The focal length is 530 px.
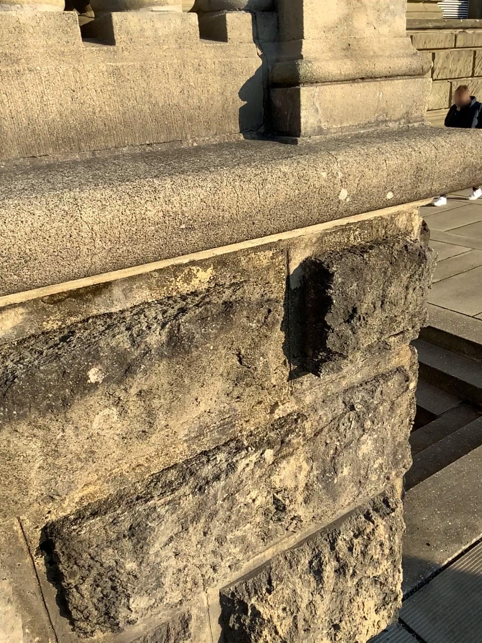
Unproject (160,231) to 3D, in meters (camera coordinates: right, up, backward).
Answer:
(-0.14, 0.14, -0.92)

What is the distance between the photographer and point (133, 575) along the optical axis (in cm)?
118

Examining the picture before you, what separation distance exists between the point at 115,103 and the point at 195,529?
937mm

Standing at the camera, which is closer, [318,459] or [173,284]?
[173,284]

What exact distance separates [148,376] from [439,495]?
2214 millimetres

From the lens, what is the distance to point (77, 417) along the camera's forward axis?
923mm

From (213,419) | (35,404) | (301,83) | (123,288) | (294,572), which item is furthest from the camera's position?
(294,572)

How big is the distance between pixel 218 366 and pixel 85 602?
0.63 m

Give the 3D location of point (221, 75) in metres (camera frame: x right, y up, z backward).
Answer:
(-0.04, 0.52, -1.16)

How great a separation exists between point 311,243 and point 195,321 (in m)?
0.41

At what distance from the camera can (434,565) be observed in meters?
2.25

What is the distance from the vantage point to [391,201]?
48.3 inches

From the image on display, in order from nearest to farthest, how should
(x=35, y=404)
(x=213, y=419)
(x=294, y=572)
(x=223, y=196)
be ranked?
(x=35, y=404) → (x=223, y=196) → (x=213, y=419) → (x=294, y=572)

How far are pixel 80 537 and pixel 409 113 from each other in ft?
4.06

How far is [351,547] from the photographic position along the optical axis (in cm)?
165

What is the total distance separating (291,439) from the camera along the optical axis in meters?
1.38

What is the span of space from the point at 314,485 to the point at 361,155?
2.77 ft

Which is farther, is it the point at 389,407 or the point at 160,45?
the point at 389,407

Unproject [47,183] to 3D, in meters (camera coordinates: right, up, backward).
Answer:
(-0.33, 0.22, -0.91)

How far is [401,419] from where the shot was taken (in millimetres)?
1650

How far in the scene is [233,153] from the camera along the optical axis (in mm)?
1072

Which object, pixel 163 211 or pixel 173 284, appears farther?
pixel 173 284

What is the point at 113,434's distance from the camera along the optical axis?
101 cm
